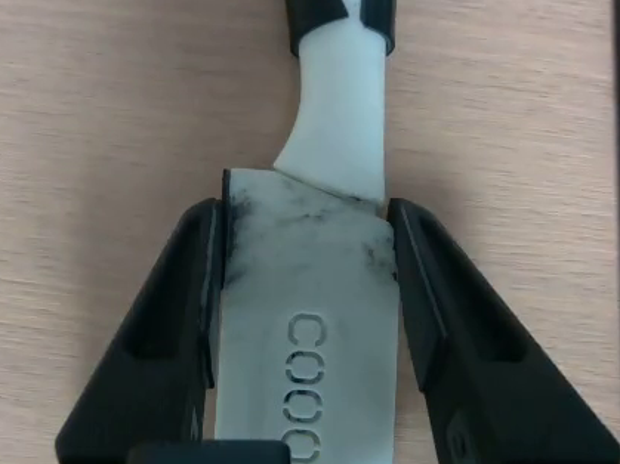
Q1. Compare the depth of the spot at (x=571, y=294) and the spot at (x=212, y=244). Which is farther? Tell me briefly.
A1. The spot at (x=571, y=294) sits farther back.

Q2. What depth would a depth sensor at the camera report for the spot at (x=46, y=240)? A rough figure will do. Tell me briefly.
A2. That's 125 millimetres.

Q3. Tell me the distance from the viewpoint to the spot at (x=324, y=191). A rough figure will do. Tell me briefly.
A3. Maybe 121 millimetres.

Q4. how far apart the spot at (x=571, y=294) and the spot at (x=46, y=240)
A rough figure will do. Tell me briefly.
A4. That's roughly 145 millimetres.

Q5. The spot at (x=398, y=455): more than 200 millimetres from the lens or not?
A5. No

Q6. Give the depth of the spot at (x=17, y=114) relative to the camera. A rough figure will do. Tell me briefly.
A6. That's 130 millimetres.

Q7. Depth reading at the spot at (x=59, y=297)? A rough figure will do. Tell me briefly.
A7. The depth is 123 millimetres.

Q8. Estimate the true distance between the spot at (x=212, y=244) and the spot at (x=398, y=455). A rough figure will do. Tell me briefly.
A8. 73 millimetres or so.

